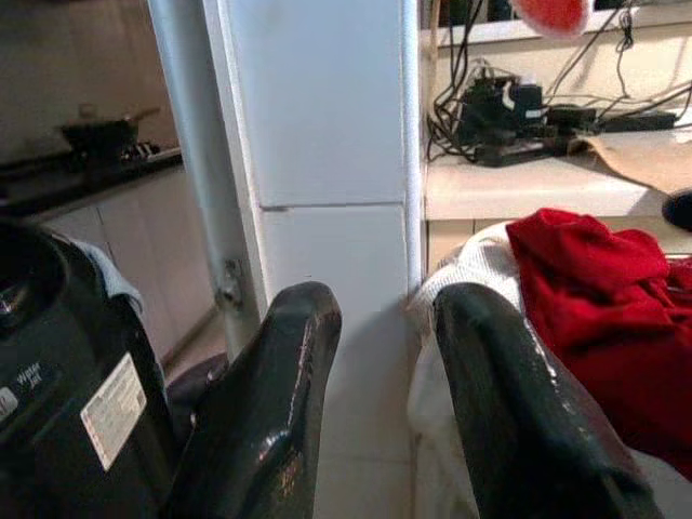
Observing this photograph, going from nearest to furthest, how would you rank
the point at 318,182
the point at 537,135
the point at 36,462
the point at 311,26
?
the point at 36,462 < the point at 311,26 < the point at 318,182 < the point at 537,135

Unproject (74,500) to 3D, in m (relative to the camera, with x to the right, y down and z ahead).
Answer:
(-0.161, 0.137, 0.252)

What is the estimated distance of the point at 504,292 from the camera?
32.0 cm

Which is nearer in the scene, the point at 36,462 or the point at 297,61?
the point at 36,462

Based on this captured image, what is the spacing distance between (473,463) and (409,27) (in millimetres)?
290

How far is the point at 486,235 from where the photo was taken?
361 millimetres

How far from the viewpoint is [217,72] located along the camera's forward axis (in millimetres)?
300

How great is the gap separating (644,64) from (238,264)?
3.230ft

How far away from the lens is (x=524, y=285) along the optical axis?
1.058 ft

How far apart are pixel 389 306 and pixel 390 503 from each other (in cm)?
25.8

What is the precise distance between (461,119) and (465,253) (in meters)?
0.583

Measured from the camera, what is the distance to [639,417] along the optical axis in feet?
0.802

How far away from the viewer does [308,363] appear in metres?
0.067

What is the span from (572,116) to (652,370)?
66.7 cm

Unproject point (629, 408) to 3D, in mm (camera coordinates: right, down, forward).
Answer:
(159, 83, 248)

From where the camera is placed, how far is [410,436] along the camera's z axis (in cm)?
43.6

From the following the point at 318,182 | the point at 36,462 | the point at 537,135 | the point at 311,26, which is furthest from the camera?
the point at 537,135

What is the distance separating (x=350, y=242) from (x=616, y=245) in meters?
0.191

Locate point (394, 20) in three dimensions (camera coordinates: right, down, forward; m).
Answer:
(0.029, -0.162, 0.288)

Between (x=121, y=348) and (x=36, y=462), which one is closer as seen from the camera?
(x=36, y=462)

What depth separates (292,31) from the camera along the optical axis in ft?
0.966

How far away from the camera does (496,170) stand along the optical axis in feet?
2.142

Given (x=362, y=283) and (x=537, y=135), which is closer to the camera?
(x=362, y=283)
